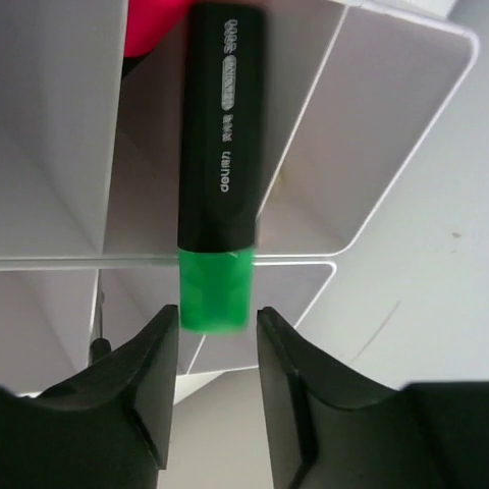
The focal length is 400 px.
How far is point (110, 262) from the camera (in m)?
0.141
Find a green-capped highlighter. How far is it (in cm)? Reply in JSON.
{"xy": [224, 61], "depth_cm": 11.2}
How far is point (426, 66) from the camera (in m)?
0.130
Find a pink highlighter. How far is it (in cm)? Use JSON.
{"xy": [152, 19], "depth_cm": 11.5}
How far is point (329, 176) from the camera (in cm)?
17.0
